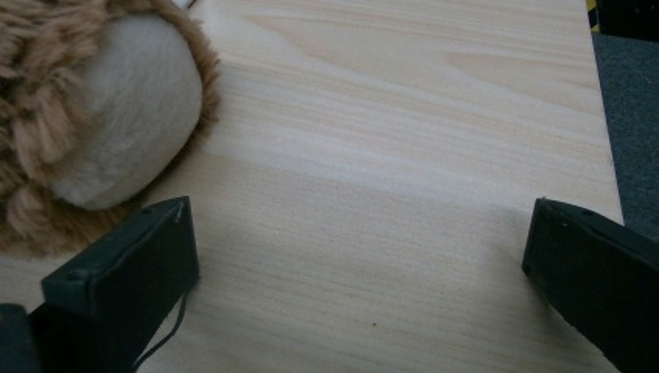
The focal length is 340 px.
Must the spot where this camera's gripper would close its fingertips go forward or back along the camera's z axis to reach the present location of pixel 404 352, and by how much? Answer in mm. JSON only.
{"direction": "back", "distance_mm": 25}

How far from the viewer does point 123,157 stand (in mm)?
82

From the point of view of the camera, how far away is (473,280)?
0.10 meters

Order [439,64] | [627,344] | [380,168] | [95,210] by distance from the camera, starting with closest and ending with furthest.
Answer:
[627,344], [95,210], [380,168], [439,64]

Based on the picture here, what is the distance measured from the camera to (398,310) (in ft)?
0.30

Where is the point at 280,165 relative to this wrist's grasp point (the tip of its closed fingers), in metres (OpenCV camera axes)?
(-0.025, -0.013, 0.000)

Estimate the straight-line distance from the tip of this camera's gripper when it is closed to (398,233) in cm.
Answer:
1.8

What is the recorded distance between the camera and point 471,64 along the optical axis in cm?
13.3

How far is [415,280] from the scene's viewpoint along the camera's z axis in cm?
9.5

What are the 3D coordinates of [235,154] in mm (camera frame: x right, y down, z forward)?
(-32, -11, 114)

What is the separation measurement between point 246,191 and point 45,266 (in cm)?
6.1

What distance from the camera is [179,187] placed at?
0.358 ft

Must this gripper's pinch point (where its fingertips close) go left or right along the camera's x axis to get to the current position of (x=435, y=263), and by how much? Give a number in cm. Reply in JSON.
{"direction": "right", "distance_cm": 2.2}

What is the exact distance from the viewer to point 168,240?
0.07 m

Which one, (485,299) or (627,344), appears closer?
(627,344)

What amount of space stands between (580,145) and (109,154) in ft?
0.47

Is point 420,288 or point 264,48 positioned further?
point 264,48

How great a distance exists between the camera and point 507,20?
0.473ft

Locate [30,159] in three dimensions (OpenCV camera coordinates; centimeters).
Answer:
(-5.9, -0.5, 6.6)

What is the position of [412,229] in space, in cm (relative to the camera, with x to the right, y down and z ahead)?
(2.5, 1.3, 10.2)

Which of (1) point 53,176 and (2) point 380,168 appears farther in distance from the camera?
(2) point 380,168

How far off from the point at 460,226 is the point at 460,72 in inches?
2.52

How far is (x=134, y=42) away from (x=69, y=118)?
24mm

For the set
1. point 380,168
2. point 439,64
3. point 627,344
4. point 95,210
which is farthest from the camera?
point 439,64

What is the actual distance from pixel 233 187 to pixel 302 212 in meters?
0.02

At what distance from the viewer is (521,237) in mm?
101

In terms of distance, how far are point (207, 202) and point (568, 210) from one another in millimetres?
96
